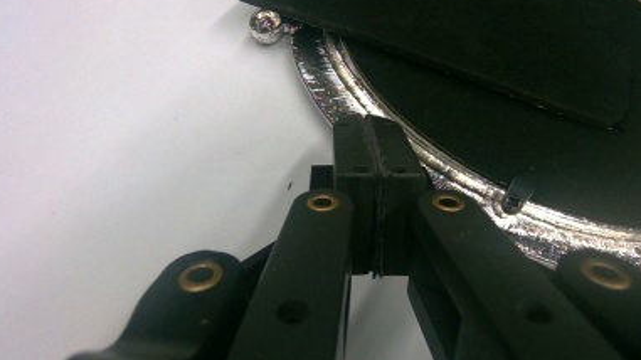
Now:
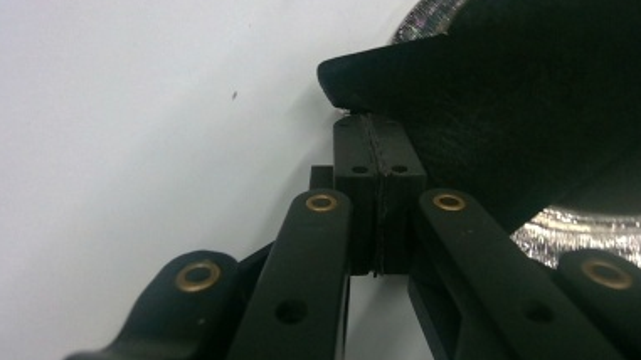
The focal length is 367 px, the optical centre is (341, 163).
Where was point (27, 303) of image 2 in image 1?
out of view
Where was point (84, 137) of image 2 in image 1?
[120, 234]
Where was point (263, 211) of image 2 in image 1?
hidden
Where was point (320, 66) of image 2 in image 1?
hidden
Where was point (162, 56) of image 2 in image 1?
[206, 135]
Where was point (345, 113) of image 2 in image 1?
hidden
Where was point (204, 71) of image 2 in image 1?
[254, 155]
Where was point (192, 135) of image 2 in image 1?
[243, 235]
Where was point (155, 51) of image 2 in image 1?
[199, 129]
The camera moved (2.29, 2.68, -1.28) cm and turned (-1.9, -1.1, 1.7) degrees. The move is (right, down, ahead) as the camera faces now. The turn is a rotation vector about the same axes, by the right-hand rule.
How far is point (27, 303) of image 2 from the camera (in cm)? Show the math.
In image 1: out of view, so can't triangulate
Estimated depth ≈ 9.7 cm
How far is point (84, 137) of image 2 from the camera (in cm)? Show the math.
In image 1: (120, 234)
Lens distortion: small
Without the rotation = (120, 234) rotated by (1.9, 1.1, -1.7) degrees = (133, 227)
Shift in y = 227 - 137 = 90 px
Pixels from centre = 227 - 163 = 64 px
Depth = (focal length × move down - pixels from centre × move ahead) / shift = (367 × 2.68 - 64 × (-1.28)) / 90 = (983.56 - (-81.92)) / 90 = 1065.48 / 90 = 11.8 cm
